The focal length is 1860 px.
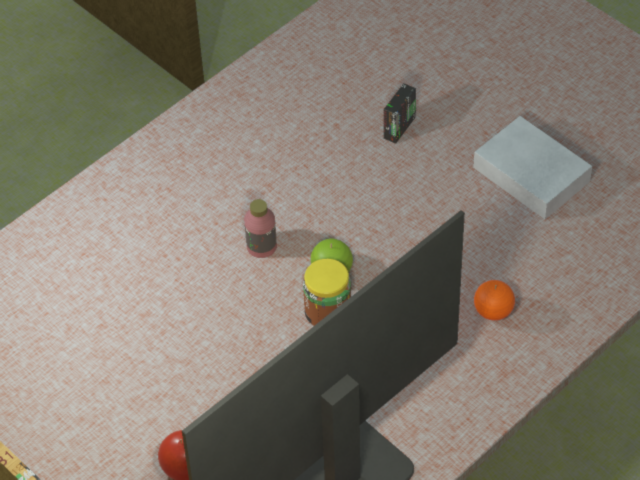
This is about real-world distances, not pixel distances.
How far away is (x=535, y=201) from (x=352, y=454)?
2.150 ft

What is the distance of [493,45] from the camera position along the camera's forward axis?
11.795ft

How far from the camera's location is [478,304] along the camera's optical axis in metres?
3.162

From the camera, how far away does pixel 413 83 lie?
3.539m

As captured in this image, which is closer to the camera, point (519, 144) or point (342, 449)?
point (342, 449)

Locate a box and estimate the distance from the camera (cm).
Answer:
(399, 113), 339.5 cm

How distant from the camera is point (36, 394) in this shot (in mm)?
3124

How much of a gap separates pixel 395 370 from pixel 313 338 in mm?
304

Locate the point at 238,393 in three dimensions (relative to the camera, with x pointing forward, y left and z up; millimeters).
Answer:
(2583, 113, -213)

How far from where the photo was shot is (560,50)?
11.753ft

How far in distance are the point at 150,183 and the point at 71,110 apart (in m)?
1.214

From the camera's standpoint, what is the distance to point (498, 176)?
3.358 metres

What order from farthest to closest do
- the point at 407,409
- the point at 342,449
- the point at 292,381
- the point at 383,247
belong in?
the point at 383,247, the point at 407,409, the point at 342,449, the point at 292,381

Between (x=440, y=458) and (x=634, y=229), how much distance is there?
59.1 centimetres

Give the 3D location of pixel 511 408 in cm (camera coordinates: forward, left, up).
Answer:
(308.2, -31.7, -27.8)

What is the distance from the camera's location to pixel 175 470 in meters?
2.964

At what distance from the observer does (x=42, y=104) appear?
4575 mm

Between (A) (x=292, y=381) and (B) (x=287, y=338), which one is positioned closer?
(A) (x=292, y=381)
